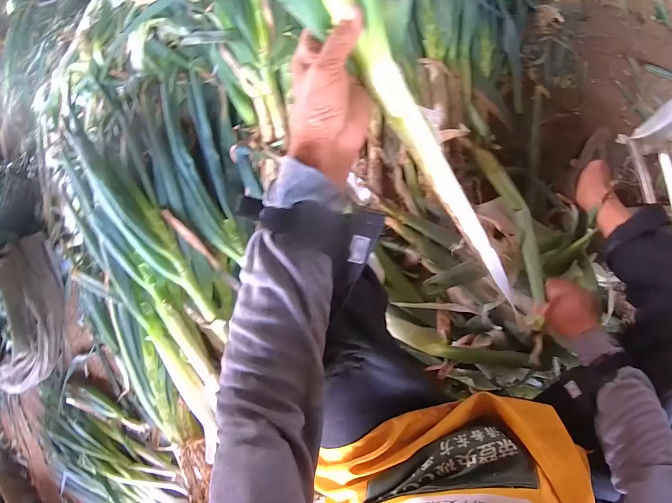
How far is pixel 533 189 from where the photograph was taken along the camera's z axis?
687 mm

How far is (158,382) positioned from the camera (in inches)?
28.80

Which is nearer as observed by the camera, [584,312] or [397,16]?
[397,16]

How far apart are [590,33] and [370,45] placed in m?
1.072

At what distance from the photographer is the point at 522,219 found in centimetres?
60.7

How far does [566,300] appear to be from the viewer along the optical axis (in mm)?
433

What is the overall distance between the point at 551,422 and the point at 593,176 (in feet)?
1.866

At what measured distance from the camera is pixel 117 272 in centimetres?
71.4

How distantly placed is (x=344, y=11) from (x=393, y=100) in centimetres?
10.1

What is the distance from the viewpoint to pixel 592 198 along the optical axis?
612mm

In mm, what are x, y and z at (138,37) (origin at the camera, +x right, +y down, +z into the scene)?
(-631, -637, 808)

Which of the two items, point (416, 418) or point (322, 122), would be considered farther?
point (416, 418)

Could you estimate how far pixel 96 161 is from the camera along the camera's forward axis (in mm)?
687

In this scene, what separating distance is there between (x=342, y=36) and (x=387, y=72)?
0.187 feet

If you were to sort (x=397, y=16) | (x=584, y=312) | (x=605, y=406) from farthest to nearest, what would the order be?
(x=584, y=312) > (x=605, y=406) > (x=397, y=16)

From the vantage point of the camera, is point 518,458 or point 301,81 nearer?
point 301,81

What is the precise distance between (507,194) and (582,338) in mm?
350

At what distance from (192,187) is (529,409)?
2.555 ft

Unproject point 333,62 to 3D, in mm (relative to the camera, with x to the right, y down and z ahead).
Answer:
(-7, -154, 260)

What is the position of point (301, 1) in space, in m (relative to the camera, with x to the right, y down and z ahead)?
(-0.040, -0.220, 0.256)

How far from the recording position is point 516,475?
0.316 m

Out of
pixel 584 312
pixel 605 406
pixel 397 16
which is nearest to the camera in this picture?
pixel 397 16

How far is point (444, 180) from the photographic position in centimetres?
37.9
